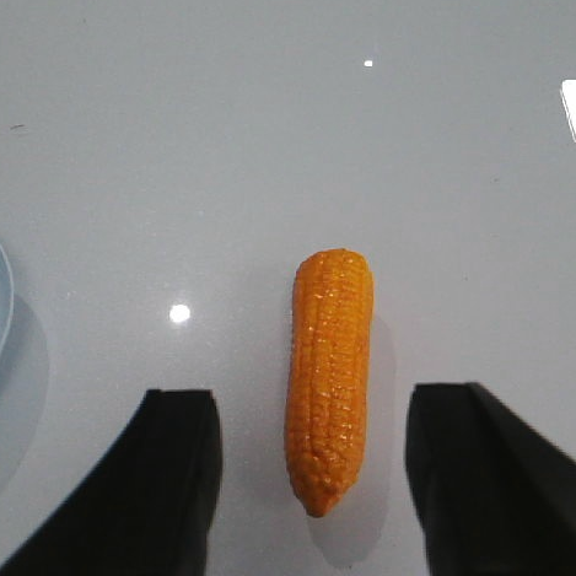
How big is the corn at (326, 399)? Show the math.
Real size ≈ 13.5 cm
Edges: (320, 516), (335, 249)
Apparent size = √((335 − 320)² + (516 − 249)²) = 267 px
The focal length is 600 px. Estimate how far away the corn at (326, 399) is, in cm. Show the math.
Depth = focal length × real size / apparent size = 600 × 13.5 / 267 = 30.3 cm
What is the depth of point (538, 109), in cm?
44.6
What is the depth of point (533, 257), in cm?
37.0
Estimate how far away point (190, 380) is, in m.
0.334
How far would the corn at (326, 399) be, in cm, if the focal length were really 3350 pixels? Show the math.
Depth = focal length × real size / apparent size = 3350 × 13.5 / 267 = 169.4 cm
